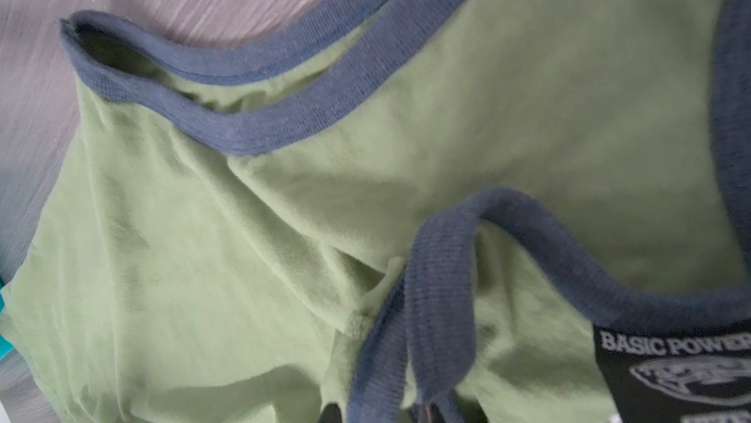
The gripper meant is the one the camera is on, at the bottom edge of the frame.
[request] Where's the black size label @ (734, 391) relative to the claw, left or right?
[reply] Right, that's it.
